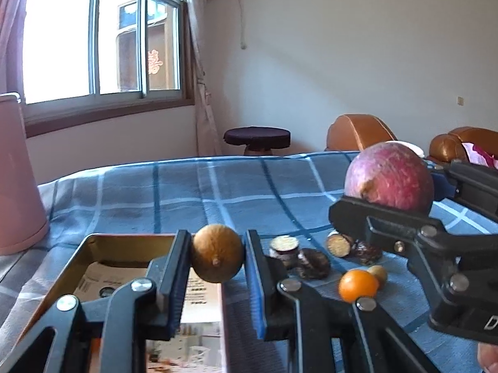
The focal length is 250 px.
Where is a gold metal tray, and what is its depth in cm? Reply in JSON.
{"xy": [92, 245], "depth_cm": 25.7}
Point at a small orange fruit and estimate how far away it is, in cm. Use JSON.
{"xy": [358, 286], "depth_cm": 19.2}
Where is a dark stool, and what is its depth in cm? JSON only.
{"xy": [257, 136], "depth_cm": 210.5}
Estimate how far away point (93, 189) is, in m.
0.415
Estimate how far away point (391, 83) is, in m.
1.961
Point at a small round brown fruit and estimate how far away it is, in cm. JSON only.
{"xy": [218, 253], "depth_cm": 10.4}
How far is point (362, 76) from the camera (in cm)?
205.7
